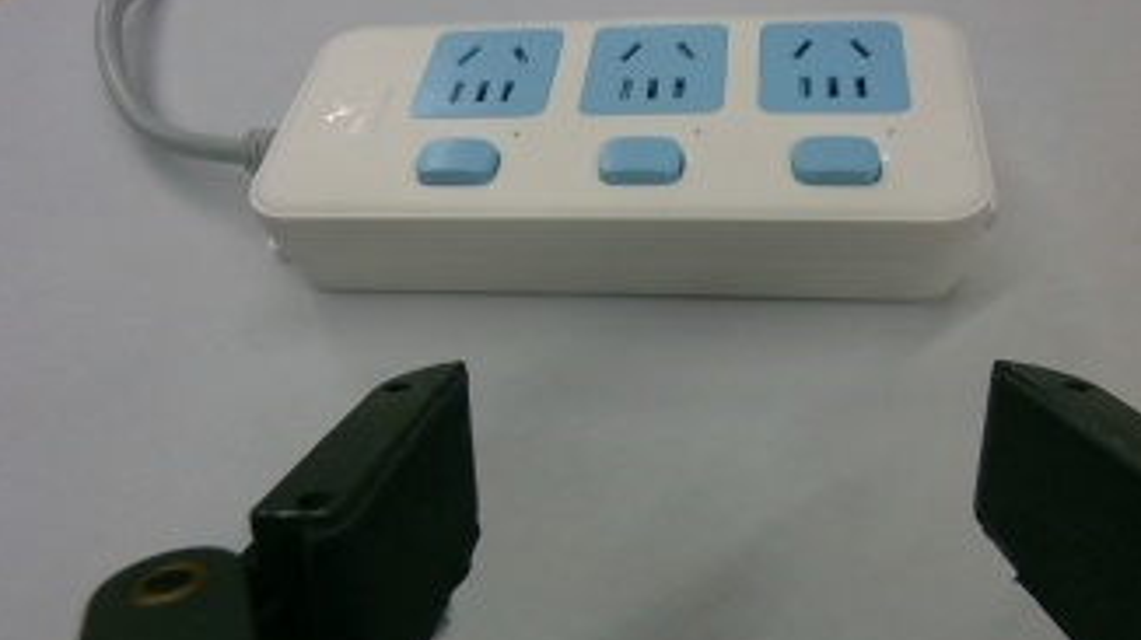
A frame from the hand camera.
Question: what length is the power strip located at (726, 155)
A rough figure will do. Spell it out.
Answer: One hundred sixty-five millimetres

